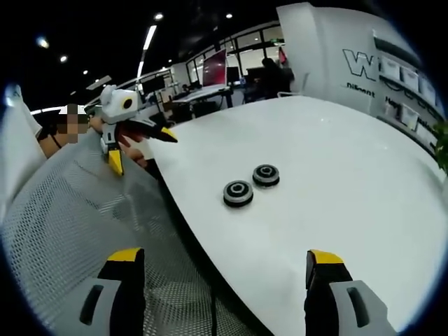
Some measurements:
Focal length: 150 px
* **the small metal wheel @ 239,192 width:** 4.1 cm
